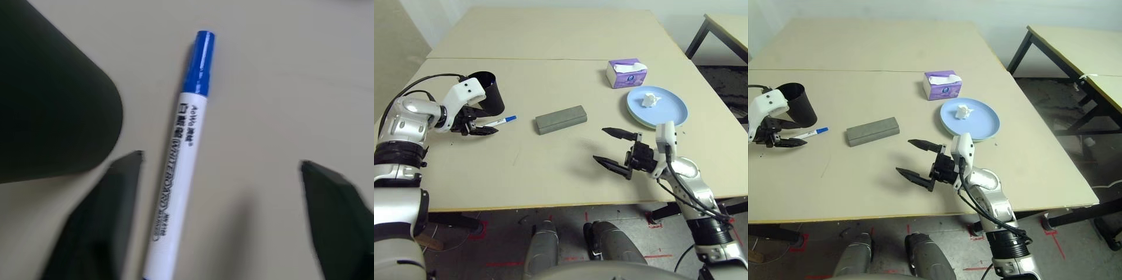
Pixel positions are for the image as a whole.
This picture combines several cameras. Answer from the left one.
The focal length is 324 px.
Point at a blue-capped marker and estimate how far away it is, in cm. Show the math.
Pixel: (181, 158)
Opposite edges: (165, 161), (194, 167)
Size in the image = sqrt((194 - 165)^2 + (167 - 161)^2) = 30 px
Physical size ≈ 1.4 cm
Depth = focal length * physical size / size in the image = 324 * 1.4 / 30 = 15.1 cm
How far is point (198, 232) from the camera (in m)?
0.162
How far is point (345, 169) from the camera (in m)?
0.151
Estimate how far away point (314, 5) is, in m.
0.161
